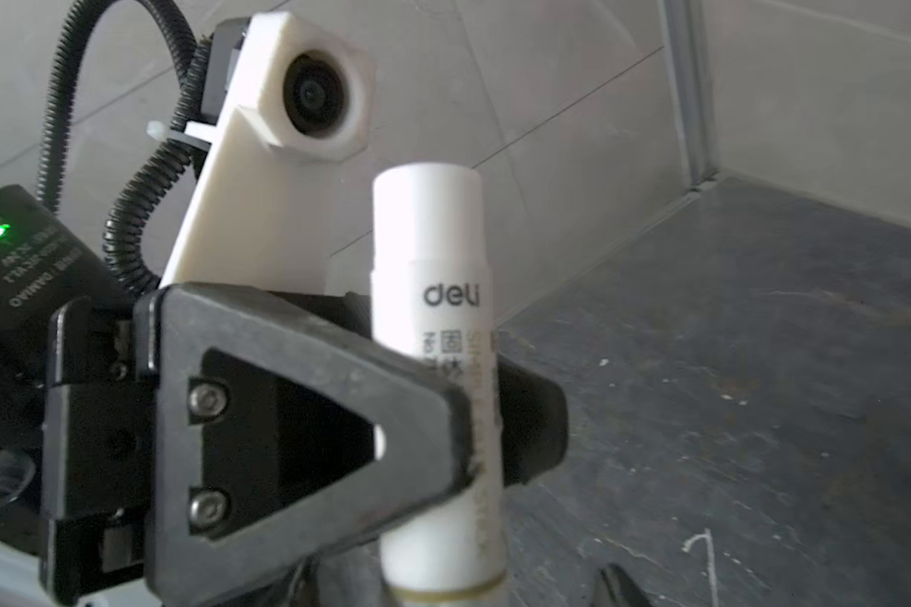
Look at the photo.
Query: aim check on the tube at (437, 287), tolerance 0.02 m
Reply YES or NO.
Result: NO
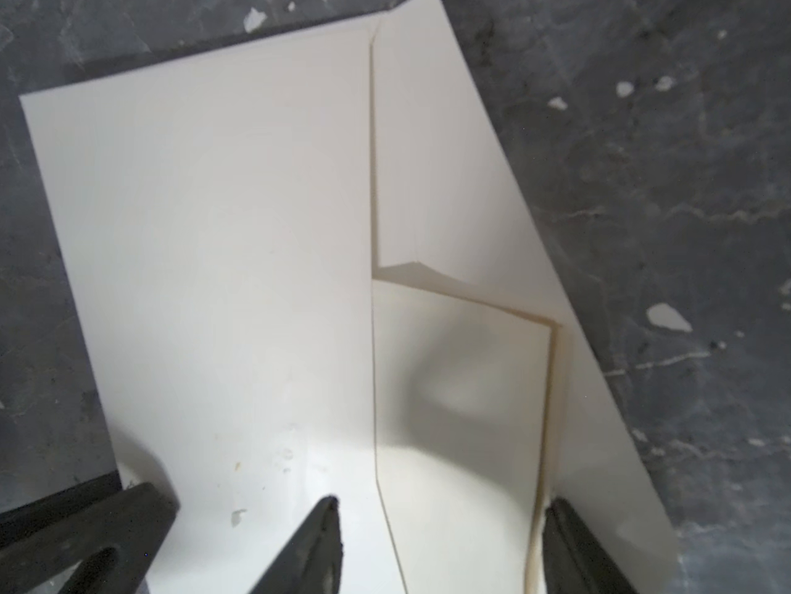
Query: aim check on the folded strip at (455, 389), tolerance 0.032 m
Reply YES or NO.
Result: YES
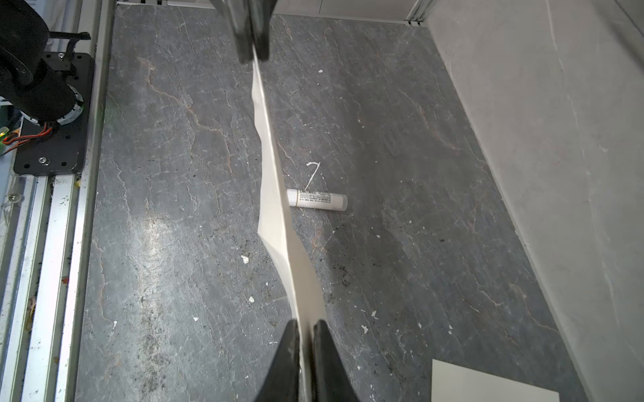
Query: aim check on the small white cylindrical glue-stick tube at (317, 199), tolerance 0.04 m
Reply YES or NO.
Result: NO
